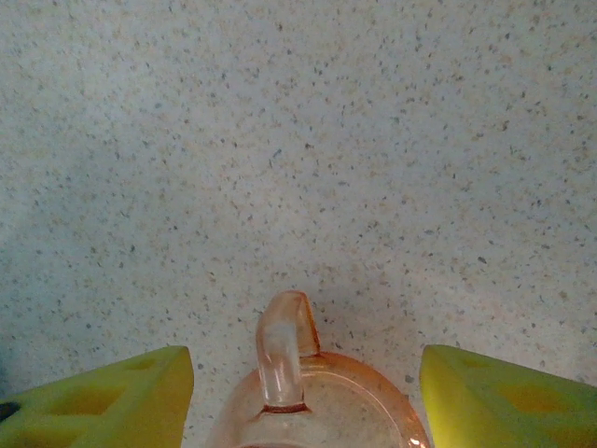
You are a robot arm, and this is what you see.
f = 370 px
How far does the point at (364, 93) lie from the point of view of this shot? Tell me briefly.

Around 208 millimetres.

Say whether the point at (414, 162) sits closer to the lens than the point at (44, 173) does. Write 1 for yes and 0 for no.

1

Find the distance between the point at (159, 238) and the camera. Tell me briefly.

Maybe 216 millimetres.

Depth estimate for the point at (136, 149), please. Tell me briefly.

The depth is 228 millimetres.

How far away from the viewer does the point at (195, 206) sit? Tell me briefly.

About 215 millimetres from the camera.

